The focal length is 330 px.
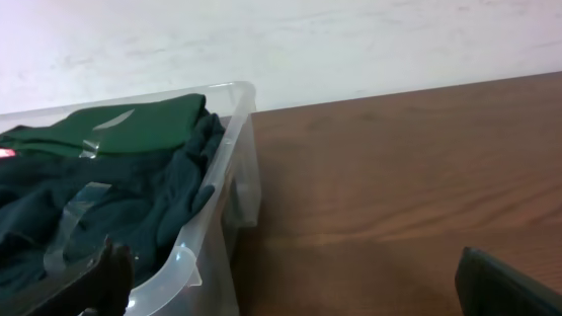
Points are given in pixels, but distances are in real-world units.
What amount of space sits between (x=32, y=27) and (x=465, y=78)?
769 mm

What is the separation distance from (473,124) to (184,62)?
486 mm

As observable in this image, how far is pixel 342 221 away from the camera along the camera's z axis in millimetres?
346

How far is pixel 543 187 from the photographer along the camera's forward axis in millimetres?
334

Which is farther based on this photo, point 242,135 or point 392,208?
point 392,208

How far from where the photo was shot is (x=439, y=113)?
1.664 feet

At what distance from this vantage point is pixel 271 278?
302 millimetres

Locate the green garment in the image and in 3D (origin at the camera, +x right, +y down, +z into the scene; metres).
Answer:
(114, 123), at (-0.156, -0.033, 0.314)

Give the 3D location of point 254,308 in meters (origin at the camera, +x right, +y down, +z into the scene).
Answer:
(-0.022, 0.127, 0.280)

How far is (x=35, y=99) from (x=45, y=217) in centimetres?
55.6

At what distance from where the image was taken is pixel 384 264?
292 millimetres

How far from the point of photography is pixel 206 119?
0.830ft

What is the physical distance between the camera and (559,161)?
1.195 feet

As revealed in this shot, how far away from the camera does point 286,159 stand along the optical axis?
471 mm

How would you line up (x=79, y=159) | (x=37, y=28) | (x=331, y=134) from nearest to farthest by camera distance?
1. (x=79, y=159)
2. (x=331, y=134)
3. (x=37, y=28)

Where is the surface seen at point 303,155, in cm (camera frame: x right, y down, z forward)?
(3.3, -0.4, 47.1)

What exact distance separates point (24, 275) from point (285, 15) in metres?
0.49

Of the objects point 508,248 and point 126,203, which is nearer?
point 126,203
